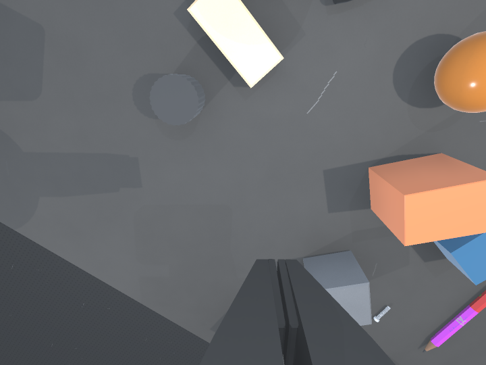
[request] Are the gripper fingertips closer than 400 mm to the block near (467, 255)?
[reply] Yes.
[request] What is the projected distance from the fingertips to the ball along the approach direction (millimetres)?
[reply] 89 mm.
[request] Determine whether the gripper is lined up with the block near (237, 37) to a tolerance of 32 mm.
[reply] No.
[request] Horizontal and vertical move so the jaws point at the bolt (millimetres)?
[reply] 113 mm right and 142 mm down.
[request] Would moving the gripper 100 mm in its pointing direction leave it still before the block near (343, 282)?
[reply] No.
[request] Which direction along each gripper axis, and how far, to get the fingertips on the pencil (millimetres)?
[reply] 179 mm right, 147 mm down and 112 mm forward.
[request] What lateral offset separates the block near (343, 282) from the gripper's fingertips (millimetres)?
[reply] 61 mm right.
